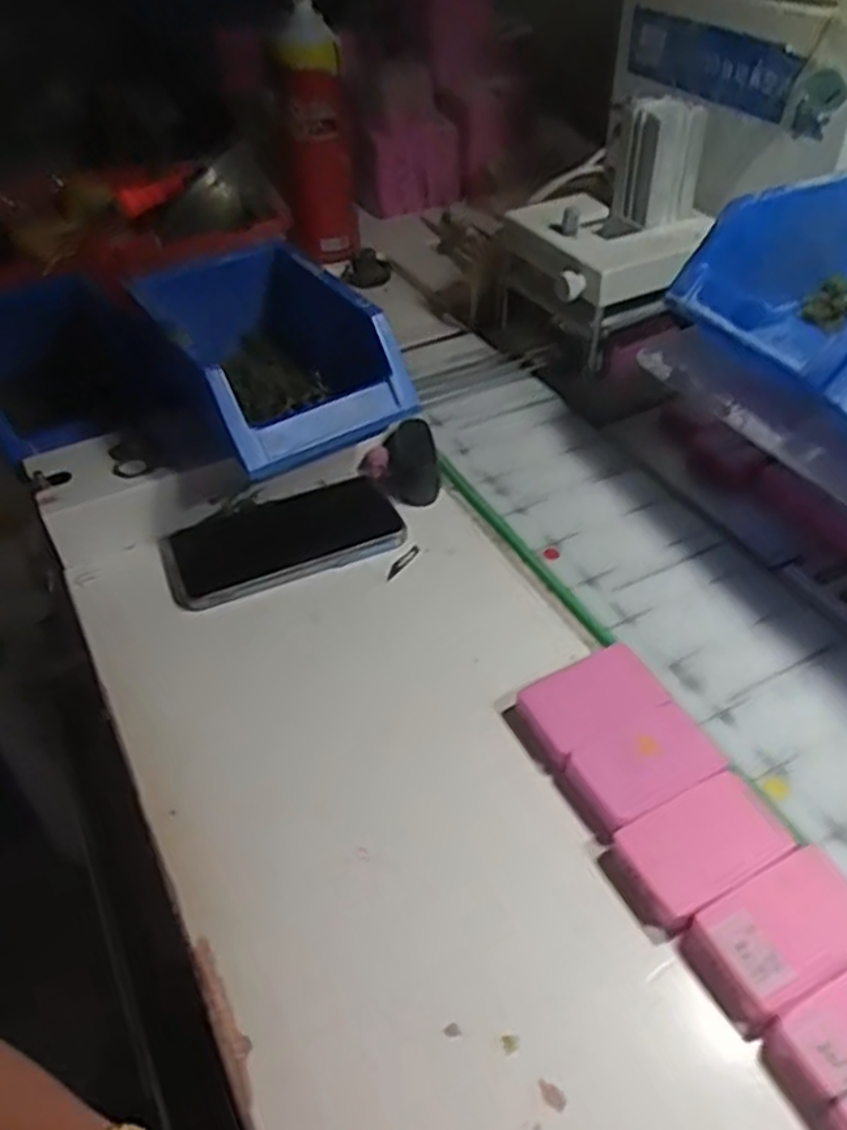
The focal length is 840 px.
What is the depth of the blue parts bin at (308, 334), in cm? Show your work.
Edges: (226, 254), (320, 458)
Physical size ≈ 15.0 cm
Size in the image = √((320 − 226)² + (458 − 254)²) = 225 px
Depth = focal length × physical size ÷ size in the image = 840 × 15.0 ÷ 225 = 56.0 cm
